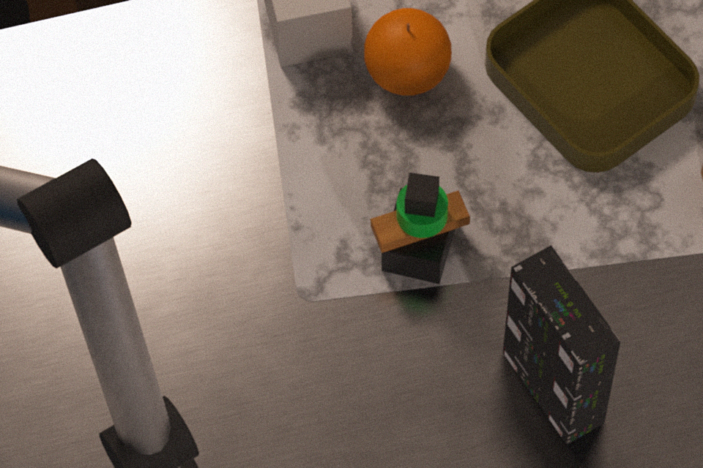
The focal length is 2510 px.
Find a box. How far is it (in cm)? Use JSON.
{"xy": [559, 344], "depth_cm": 201.1}
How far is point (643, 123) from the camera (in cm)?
227.5
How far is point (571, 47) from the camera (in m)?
2.31
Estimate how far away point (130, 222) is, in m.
1.75
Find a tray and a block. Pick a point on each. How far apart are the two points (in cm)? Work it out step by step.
Tray: pixel (592, 77), depth ≈ 229.8 cm
Block: pixel (422, 194), depth ≈ 212.7 cm
Difference in the image plane ≈ 19.5 cm
Depth difference = 229.8 - 212.7 = 17.1 cm
Straight-line distance = sqrt(difference in the image plane^2 + depth difference^2) = sqrt(19.5^2 + 17.1^2) = 25.9 cm
